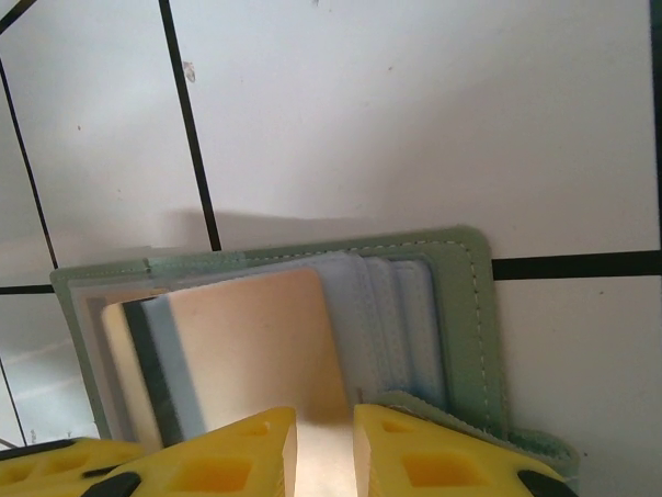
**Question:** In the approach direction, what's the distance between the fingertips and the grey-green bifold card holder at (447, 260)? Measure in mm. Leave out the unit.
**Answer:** 8

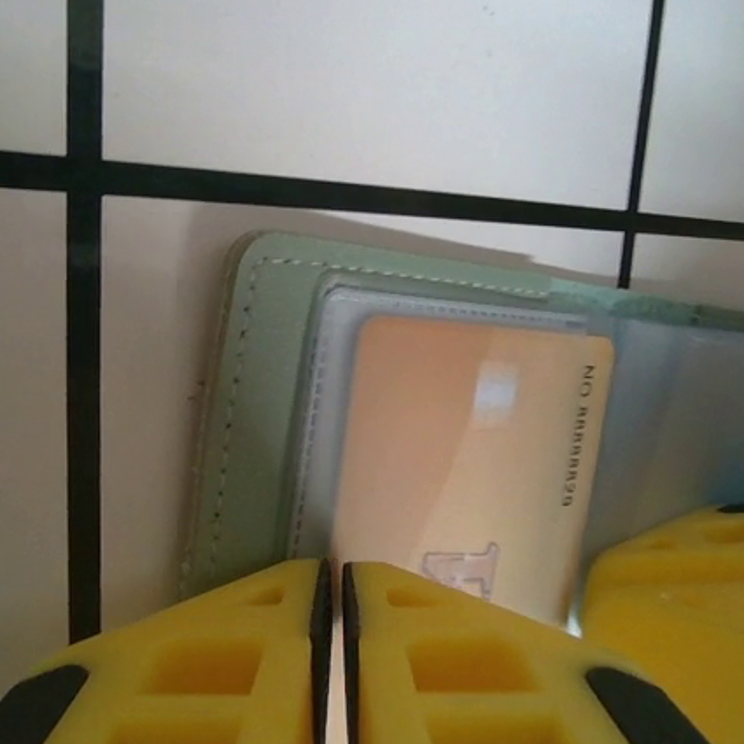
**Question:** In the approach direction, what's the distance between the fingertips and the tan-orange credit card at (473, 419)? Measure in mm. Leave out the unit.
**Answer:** 20

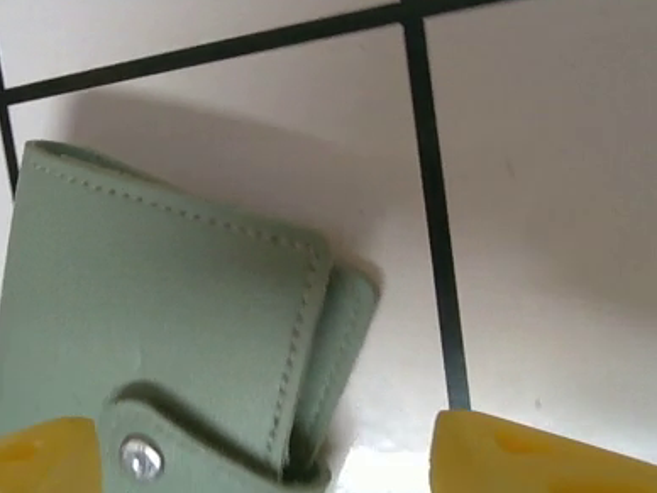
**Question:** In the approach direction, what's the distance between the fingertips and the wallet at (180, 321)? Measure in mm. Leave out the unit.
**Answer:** 41

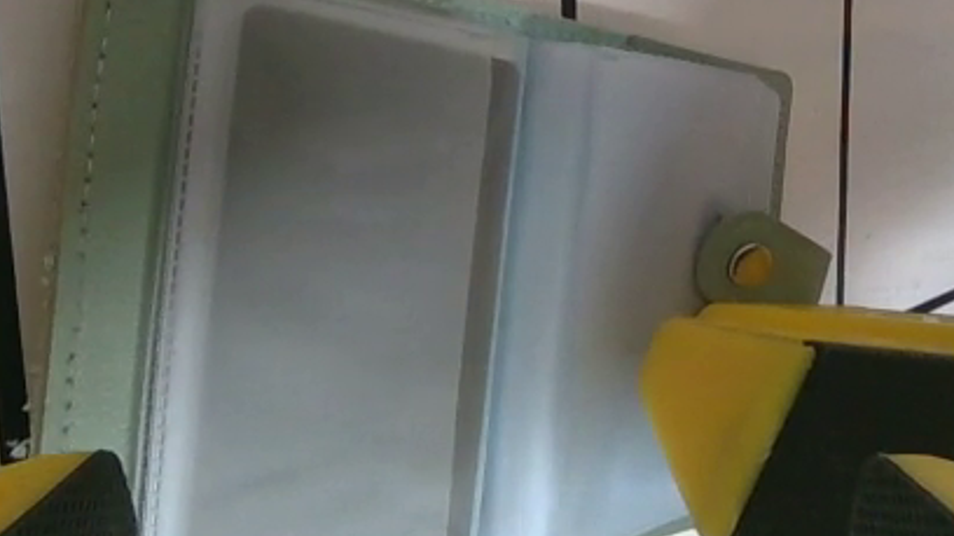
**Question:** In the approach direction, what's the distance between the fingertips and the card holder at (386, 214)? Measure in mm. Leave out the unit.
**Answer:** 52

